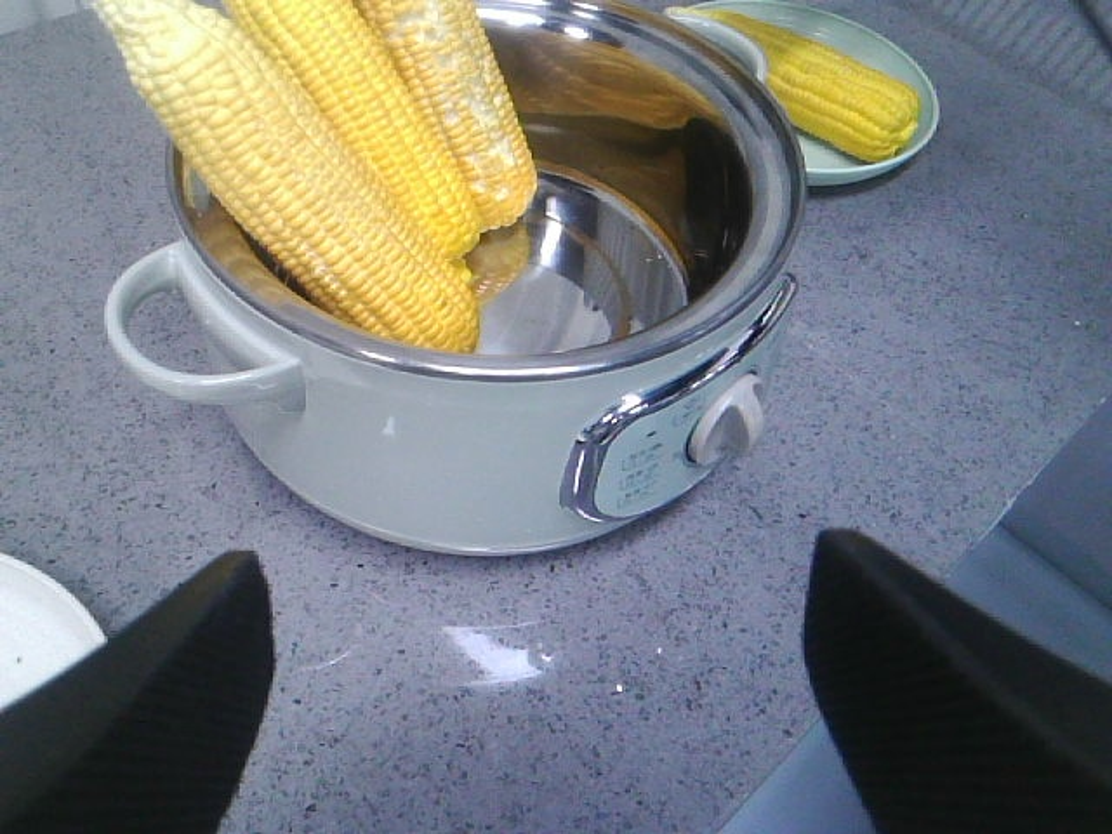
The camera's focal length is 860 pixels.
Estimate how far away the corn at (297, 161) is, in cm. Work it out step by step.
Real span ≈ 4.6 cm
Edges: (236, 219), (333, 129)
Span in the image = √((333 − 236)² + (219 − 129)²) = 132 px
Depth = focal length × real span / span in the image = 860 × 4.6 / 132 = 30.0 cm
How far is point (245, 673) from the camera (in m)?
0.11
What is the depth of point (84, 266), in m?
0.46
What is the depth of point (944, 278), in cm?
50.4
